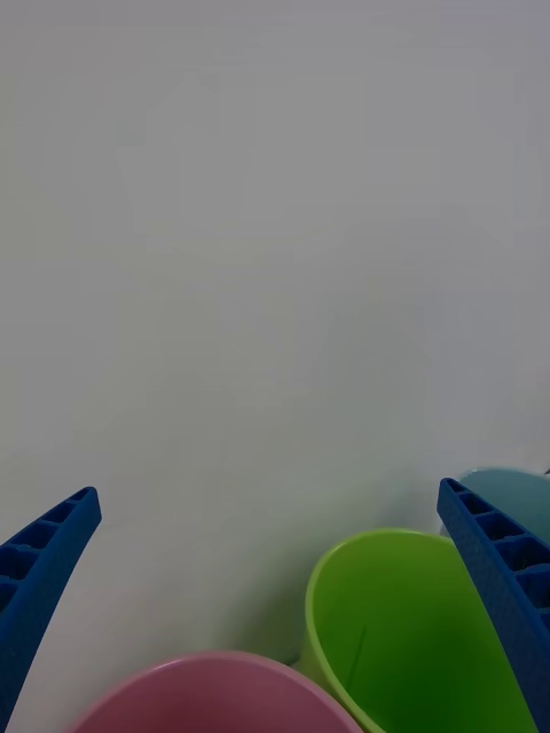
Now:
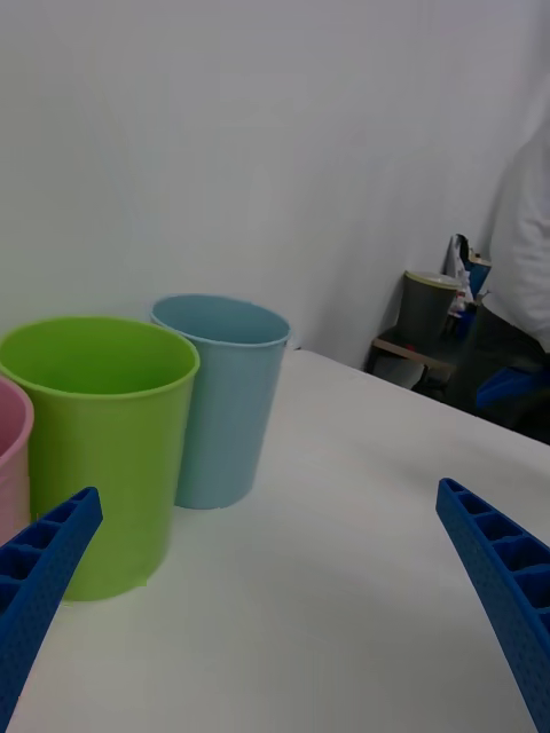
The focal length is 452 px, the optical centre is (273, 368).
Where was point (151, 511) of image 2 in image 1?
out of view
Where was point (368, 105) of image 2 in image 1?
out of view
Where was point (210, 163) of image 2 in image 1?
[511, 293]
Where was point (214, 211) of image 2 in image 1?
[504, 345]
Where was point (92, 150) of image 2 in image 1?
[401, 313]
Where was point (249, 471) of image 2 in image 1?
out of view
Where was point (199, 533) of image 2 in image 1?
out of view
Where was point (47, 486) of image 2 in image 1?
out of view
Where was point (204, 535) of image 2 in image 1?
out of view
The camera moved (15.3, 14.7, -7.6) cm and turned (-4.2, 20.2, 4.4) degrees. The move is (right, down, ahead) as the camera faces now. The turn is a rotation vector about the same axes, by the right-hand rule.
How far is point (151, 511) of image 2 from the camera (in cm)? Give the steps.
In image 1: out of view, so can't triangulate
Estimated depth ≈ 40.4 cm
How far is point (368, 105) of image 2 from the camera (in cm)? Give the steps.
In image 1: out of view, so can't triangulate
Estimated depth ≈ 93.5 cm
